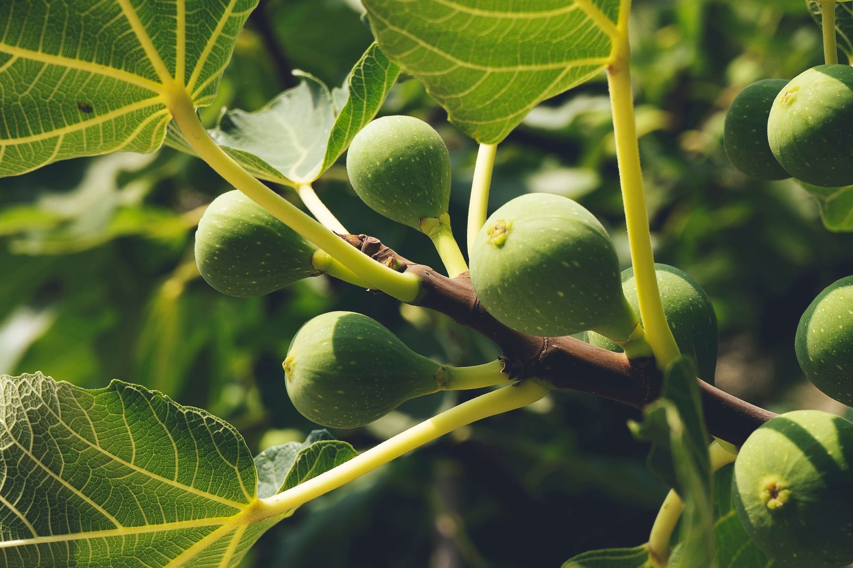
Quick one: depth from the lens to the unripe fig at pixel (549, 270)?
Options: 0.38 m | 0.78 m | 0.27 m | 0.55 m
0.27 m

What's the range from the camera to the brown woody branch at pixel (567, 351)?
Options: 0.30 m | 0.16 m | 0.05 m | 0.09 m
0.30 m

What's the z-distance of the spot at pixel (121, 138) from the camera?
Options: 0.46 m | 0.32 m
0.32 m

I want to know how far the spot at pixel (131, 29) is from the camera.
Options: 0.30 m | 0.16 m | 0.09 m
0.30 m

